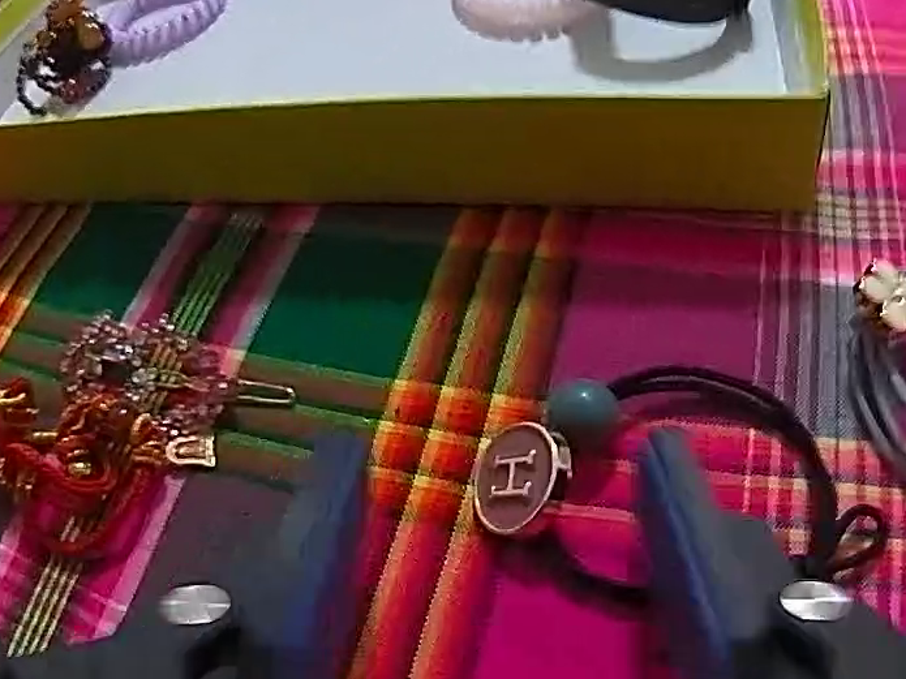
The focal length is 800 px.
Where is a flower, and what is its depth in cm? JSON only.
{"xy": [896, 300], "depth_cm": 13.6}
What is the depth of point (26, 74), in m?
0.244
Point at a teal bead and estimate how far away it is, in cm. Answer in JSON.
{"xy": [584, 412], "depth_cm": 13.7}
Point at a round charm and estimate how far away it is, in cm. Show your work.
Position in the image: (519, 471)
Edges: (482, 524), (552, 433)
Apparent size = √((552 - 482)² + (524 - 433)²) = 115 px
Physical size ≈ 2.0 cm
Depth = focal length · physical size / apparent size = 800 · 2.0 / 115 = 13.9 cm
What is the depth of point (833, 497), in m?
0.126
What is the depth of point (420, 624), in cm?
12.4
